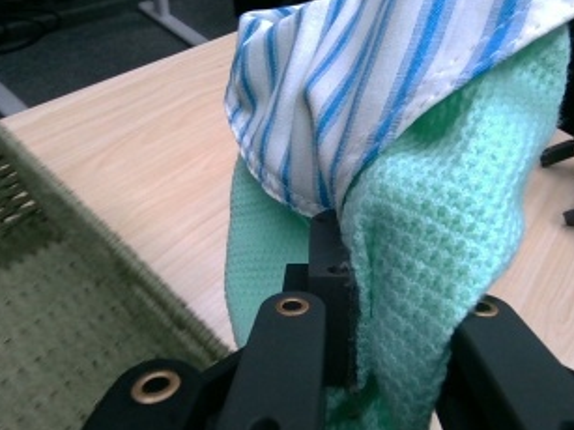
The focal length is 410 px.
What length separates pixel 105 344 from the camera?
0.29 m

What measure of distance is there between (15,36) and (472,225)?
6.792ft

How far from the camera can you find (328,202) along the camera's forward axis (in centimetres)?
10.9

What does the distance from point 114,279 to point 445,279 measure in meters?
0.25

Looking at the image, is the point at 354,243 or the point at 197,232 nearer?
the point at 354,243

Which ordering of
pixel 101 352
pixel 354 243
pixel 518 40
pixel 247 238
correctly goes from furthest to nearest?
pixel 101 352 > pixel 247 238 > pixel 354 243 > pixel 518 40

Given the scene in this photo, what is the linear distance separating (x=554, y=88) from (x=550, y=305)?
1.189 feet

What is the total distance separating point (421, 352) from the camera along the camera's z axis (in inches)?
2.79

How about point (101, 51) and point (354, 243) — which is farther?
point (101, 51)

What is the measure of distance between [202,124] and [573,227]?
42.3cm

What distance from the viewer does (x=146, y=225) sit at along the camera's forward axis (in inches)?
14.44

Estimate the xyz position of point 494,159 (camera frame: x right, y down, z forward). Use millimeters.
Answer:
(36, -10, 68)

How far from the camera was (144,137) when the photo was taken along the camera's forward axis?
0.43m

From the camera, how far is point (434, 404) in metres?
0.07

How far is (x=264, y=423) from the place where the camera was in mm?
49

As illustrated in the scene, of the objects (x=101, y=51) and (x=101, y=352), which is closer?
(x=101, y=352)

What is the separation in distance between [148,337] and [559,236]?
0.41 metres

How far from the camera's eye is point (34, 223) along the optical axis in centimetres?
35.0

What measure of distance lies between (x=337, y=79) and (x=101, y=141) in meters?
0.39

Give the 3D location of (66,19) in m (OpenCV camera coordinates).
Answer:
(-0.918, -0.818, 1.787)

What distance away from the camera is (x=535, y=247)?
1.292 feet

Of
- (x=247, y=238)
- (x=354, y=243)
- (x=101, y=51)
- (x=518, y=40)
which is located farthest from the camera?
(x=101, y=51)

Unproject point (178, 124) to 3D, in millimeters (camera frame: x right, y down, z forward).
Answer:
(-116, -98, 453)
